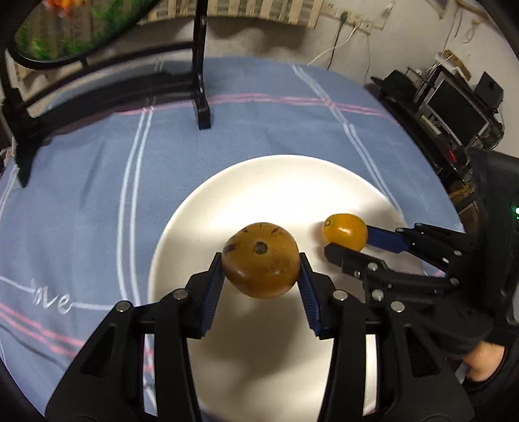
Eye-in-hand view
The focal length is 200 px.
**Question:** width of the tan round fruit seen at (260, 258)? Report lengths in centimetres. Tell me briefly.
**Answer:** I'd say 4.4 cm.

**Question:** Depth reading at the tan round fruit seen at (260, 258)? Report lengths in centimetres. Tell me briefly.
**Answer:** The camera is 10.3 cm from the tan round fruit seen at (260, 258).

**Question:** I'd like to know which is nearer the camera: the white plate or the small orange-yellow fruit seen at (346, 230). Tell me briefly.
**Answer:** I'd say the white plate.

